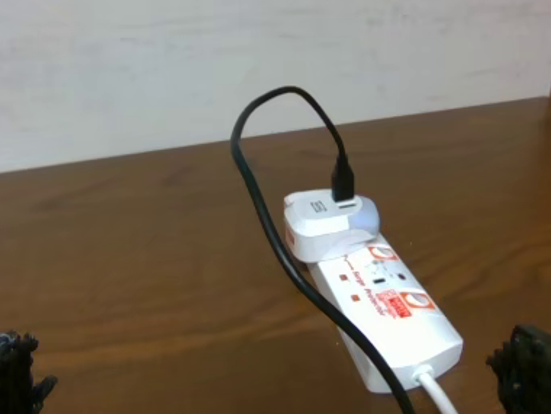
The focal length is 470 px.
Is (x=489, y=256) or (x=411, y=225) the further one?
(x=411, y=225)

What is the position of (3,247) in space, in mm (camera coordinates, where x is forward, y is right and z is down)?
(436, -260, 39)

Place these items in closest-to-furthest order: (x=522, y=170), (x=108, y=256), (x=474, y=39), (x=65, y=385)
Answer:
(x=65, y=385) < (x=108, y=256) < (x=522, y=170) < (x=474, y=39)

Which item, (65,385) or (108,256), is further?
(108,256)

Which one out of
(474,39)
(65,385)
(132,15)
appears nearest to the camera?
(65,385)

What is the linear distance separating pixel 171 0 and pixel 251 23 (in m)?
0.10

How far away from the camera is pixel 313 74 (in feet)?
1.98

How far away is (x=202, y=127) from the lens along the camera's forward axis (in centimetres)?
60.5

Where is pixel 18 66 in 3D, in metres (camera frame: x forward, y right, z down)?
(0.518, -0.293, -0.160)

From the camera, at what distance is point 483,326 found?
1.054ft

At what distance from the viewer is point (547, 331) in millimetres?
313

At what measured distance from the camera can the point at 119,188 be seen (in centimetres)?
52.4

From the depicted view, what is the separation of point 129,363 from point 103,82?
0.36m

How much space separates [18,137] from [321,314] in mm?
441

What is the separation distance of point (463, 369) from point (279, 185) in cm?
26.8

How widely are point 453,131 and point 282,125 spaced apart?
0.708 ft

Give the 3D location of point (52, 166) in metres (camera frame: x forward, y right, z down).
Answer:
(0.586, -0.284, -0.052)

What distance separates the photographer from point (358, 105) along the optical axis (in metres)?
0.64

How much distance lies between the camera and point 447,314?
0.33 metres

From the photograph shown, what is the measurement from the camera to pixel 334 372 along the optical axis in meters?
0.29

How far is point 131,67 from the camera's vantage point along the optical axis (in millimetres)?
549

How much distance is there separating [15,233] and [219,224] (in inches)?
8.18

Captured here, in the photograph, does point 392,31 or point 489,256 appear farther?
point 392,31
